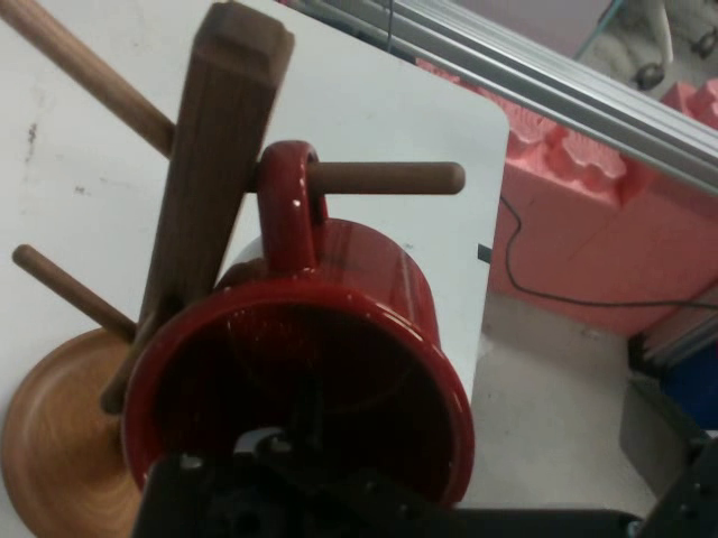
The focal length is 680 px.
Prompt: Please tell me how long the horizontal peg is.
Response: 1.7 inches.

